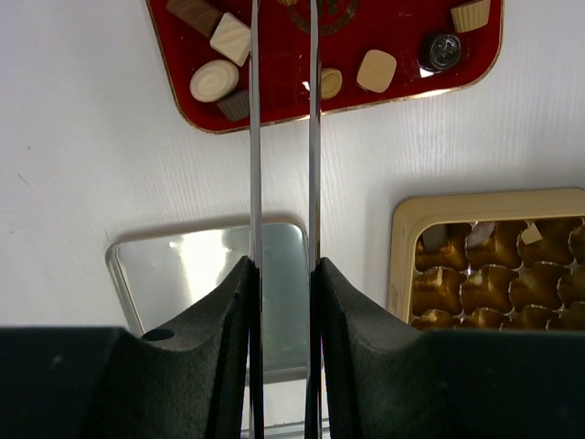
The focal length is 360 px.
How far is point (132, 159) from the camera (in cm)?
29.8
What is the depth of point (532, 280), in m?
0.32
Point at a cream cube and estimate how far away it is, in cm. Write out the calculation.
Position in the image: (230, 38)
Edge pixels: (217, 27), (249, 49)
Apparent size = √((249 − 217)² + (49 − 27)²) = 39 px
Physical size ≈ 2.6 cm
Distance from the camera = focal length × physical size ÷ apparent size = 360 × 2.6 ÷ 39 = 24.0 cm
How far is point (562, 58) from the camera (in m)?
0.27
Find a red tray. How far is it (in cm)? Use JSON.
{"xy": [393, 26], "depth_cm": 26.2}
